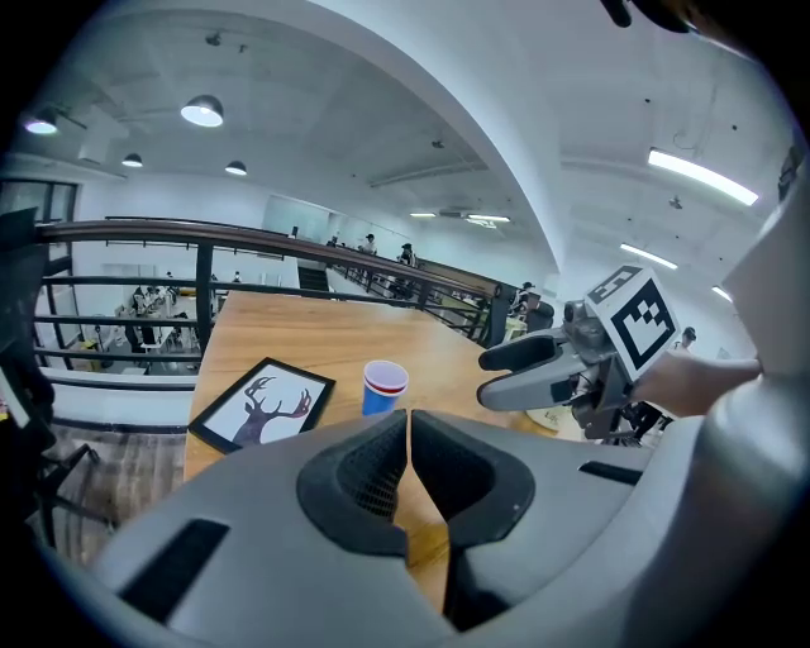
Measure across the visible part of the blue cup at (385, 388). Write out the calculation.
Physical size ≈ 6.7 cm
Edge pixels: (363, 388), (406, 388)
Size in pixels = 406 - 363 = 43 px
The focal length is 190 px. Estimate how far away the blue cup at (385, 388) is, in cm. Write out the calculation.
Depth = focal length × physical size / size in pixels = 190 × 6.7 / 43 = 29.6 cm
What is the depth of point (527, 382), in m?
0.139
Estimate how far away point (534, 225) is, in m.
2.356
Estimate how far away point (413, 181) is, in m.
4.595
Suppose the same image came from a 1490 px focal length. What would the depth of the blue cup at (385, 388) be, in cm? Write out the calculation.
Depth = focal length × physical size / size in pixels = 1490 × 6.7 / 43 = 232.2 cm
